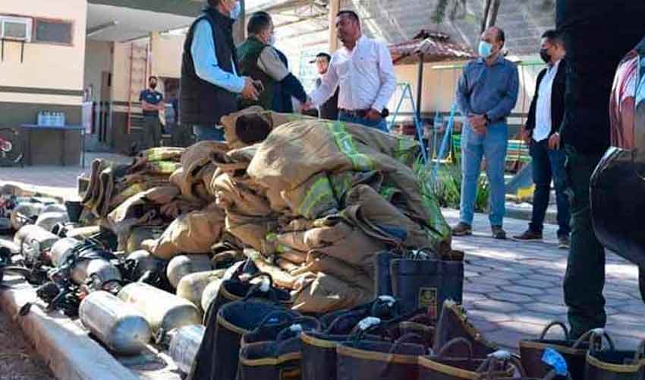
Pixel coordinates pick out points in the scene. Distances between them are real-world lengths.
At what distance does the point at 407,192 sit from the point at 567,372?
2.54 metres

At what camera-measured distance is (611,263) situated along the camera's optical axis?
6.52m

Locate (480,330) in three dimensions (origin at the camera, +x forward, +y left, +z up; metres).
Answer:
(4.05, -0.81, -0.71)

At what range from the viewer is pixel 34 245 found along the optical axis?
19.1 feet

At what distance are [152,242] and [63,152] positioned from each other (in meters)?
11.8

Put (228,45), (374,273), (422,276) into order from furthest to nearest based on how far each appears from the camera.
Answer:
1. (228,45)
2. (374,273)
3. (422,276)

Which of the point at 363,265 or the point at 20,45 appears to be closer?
the point at 363,265

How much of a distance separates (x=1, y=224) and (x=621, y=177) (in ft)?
21.3

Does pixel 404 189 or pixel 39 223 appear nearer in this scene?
pixel 404 189

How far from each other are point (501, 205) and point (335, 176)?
11.9 feet

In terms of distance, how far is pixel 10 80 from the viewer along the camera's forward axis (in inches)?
613

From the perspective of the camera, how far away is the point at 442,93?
19969mm

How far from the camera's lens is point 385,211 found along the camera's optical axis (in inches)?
162

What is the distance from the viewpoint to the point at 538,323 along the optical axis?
4.22m

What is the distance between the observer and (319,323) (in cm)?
260

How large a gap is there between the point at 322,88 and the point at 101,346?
13.5 feet

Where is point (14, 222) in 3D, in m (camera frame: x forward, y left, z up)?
(7.42, 2.88, -0.30)

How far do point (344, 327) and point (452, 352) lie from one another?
0.41m

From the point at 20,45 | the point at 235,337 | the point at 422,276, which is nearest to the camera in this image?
the point at 235,337

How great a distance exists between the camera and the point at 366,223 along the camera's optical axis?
4020 mm

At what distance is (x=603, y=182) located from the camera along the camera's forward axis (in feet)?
7.76

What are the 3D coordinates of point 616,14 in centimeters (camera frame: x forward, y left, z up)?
(314, -116, 69)

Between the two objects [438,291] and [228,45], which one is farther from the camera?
[228,45]
